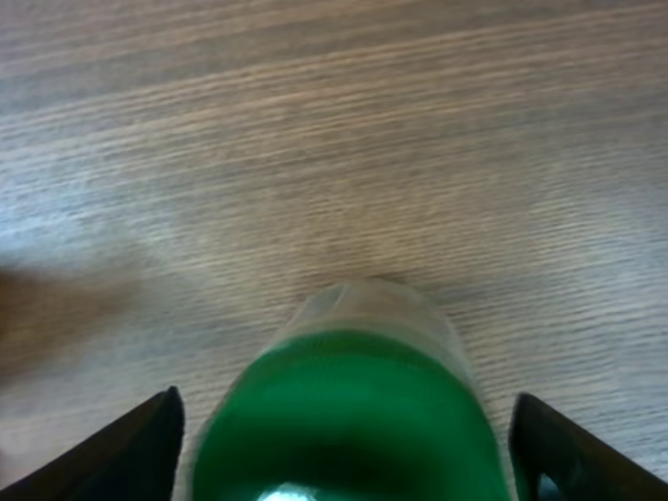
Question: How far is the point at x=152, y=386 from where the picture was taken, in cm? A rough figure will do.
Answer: Close to 18 cm.

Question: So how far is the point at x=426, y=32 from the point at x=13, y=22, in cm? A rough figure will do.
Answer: Close to 16 cm.

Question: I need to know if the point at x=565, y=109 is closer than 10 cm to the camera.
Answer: No.

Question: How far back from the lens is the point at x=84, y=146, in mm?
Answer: It's about 173 mm away.

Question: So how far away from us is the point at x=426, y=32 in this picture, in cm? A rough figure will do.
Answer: The depth is 17 cm.

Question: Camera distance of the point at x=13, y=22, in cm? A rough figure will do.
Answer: About 17 cm.

